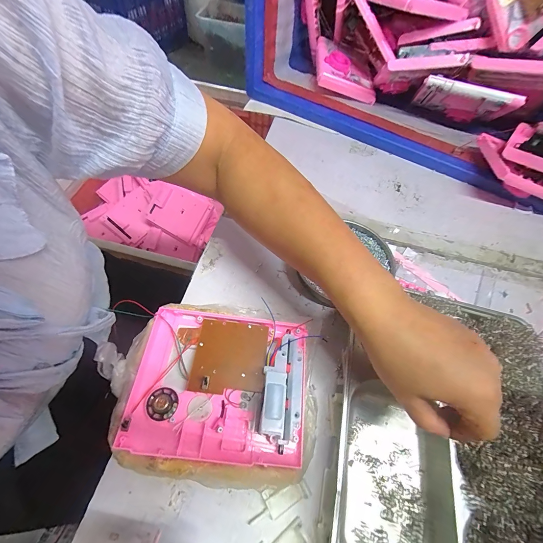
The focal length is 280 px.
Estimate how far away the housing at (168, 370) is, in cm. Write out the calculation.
Edge pixels: (127, 395), (304, 393)
Physical size ≈ 17.0 cm
Apparent size = √((304 - 127)² + (395 - 393)²) = 177 px
Depth = focal length · physical size / apparent size = 280 · 17.0 / 177 = 26.9 cm
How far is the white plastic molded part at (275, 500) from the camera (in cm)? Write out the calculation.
Edge pixels: (248, 524), (306, 483)
Physical size ≈ 6.5 cm
Apparent size = √((306 - 248)² + (524 - 483)²) = 71 px
Depth = focal length · physical size / apparent size = 280 · 6.5 / 71 = 25.6 cm
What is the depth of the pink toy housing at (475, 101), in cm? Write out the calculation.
Edge pixels: (421, 84), (519, 108)
Physical size ≈ 19.0 cm
Apparent size = √((519 - 421)² + (108 - 84)²) = 101 px
Depth = focal length · physical size / apparent size = 280 · 19.0 / 101 = 52.7 cm
